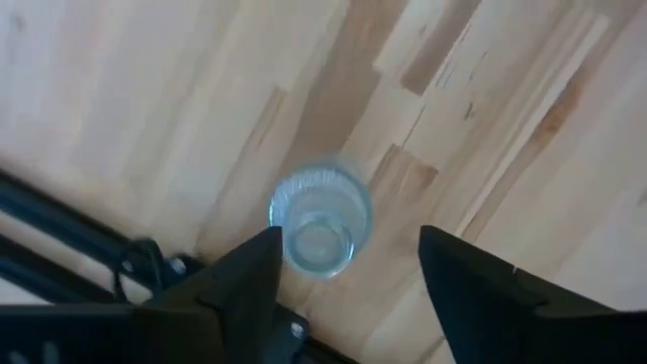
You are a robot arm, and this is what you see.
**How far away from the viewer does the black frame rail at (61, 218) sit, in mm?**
That's 259 millimeters.

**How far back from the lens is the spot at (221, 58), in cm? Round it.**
About 25 centimeters from the camera.

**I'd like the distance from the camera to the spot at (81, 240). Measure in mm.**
I'd say 260 millimeters.

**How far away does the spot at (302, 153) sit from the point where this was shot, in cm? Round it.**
That's 26 centimeters.

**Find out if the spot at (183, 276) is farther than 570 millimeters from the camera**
no

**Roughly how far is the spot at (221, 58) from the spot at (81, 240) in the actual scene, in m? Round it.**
Approximately 0.18 meters.

